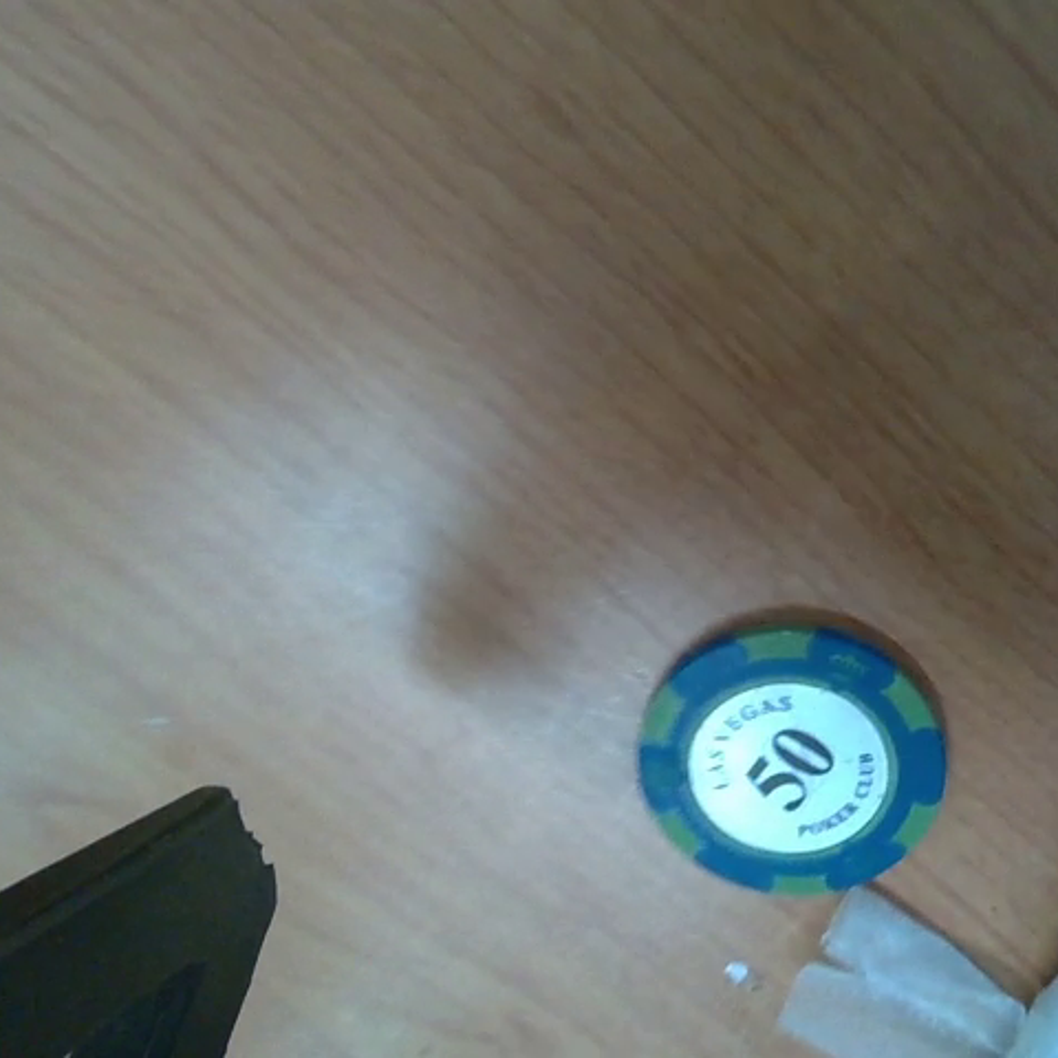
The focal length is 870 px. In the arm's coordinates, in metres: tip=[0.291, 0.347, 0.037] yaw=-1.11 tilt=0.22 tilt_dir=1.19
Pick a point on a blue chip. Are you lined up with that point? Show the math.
Blue chip: at (794, 761)
Spot straight below the gripper: (689, 742)
Gap right in the image ≈ 0.014 m
Gap up in the image ≈ -0.001 m
Image right, in the arm's axes = (cos(yaw), sin(yaw)) = (cos(-1.11), sin(-1.11)) = (0.445, -0.896)
Image up, in the arm's axes = (-sin(yaw), cos(yaw)) = (0.896, 0.445)
Move = gap right × image right + gap up × image up = 0.014 × (0.445, -0.896) + (-0.001) × (0.896, 0.445) = (0.005, -0.013) m
Target = tip + move = (0.291, 0.347) + (0.005, -0.013) = (0.296, 0.334) m
Length of the move = √(0.005² + (-0.013)²) = 0.014 m
Lined up (within 0.02 m)? 0.014 < 0.02, so yes
